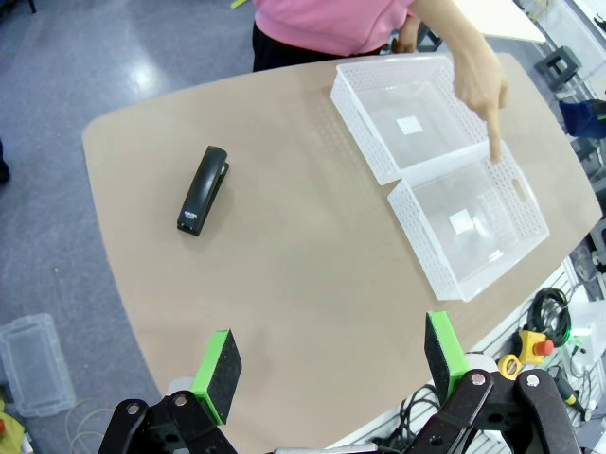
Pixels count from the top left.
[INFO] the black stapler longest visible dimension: 11.9 centimetres
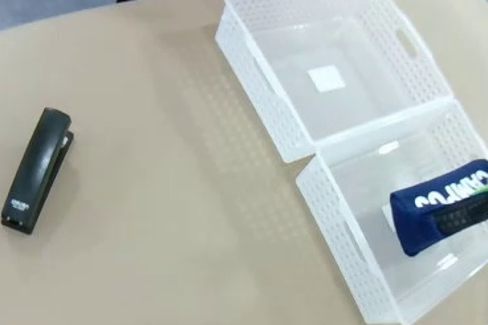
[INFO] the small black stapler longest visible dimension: 11.9 centimetres
